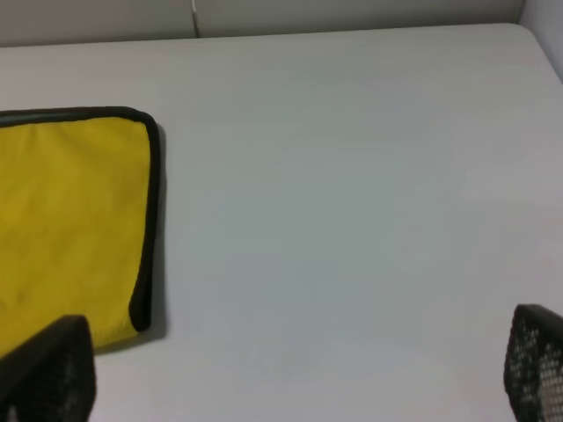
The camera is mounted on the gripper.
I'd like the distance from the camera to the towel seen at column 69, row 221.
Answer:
18.4 inches
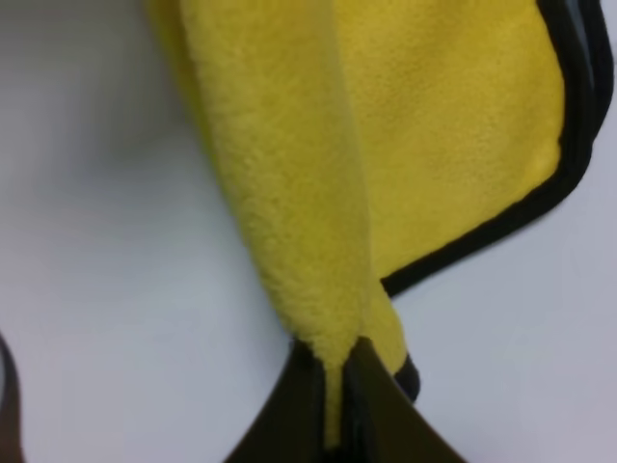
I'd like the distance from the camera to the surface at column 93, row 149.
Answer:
8.5 inches
